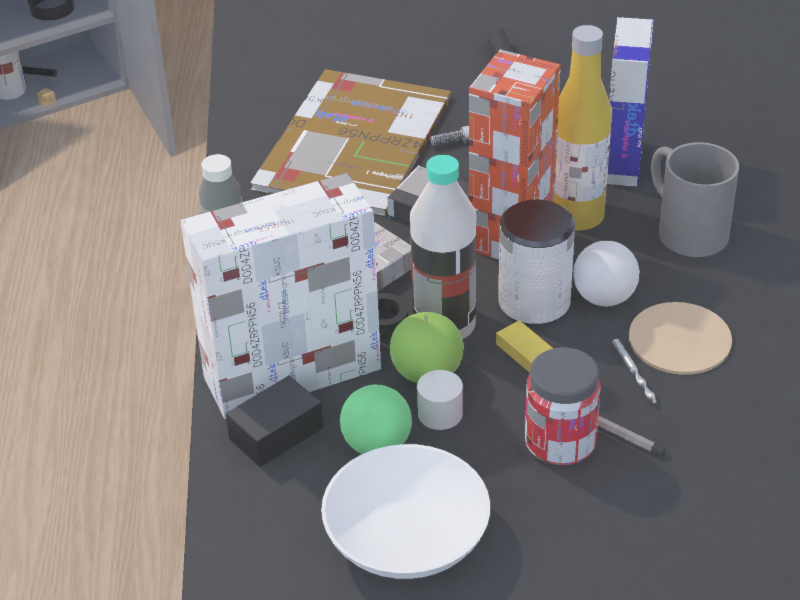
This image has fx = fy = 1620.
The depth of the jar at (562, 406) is 1.45 m.
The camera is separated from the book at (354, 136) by 1.88 m.
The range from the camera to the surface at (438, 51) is 2.03 m.
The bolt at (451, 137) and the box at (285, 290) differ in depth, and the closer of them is the box.
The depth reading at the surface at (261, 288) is 1.48 m.
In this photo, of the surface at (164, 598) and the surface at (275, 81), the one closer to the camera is the surface at (275, 81).
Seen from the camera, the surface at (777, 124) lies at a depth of 1.89 m.
